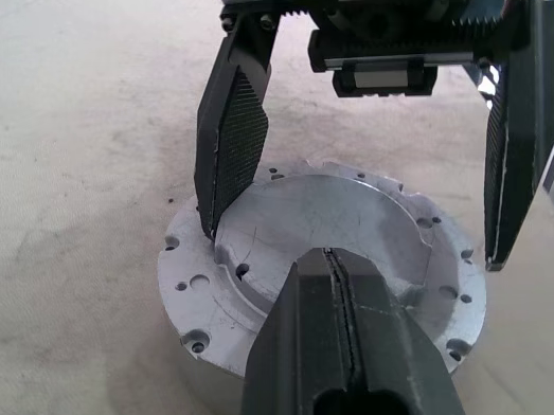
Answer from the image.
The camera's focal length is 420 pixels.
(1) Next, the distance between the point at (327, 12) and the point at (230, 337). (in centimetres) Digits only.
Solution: 10.2
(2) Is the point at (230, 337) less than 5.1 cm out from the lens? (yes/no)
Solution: no
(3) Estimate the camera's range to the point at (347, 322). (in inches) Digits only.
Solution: 2.5
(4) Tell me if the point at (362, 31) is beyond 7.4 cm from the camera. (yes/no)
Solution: yes
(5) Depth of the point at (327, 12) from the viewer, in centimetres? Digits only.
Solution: 13.2
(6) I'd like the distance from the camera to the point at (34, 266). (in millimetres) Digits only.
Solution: 147
